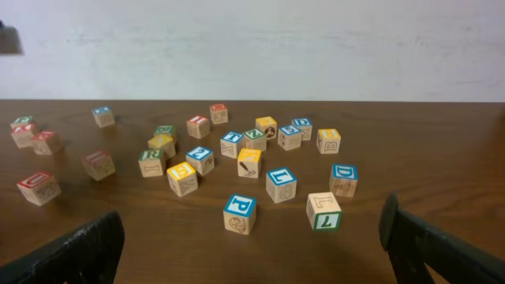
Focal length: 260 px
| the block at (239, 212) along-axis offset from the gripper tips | 151 mm |
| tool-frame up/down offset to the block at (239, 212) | down 117 mm |
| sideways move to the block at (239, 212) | left 13 mm |
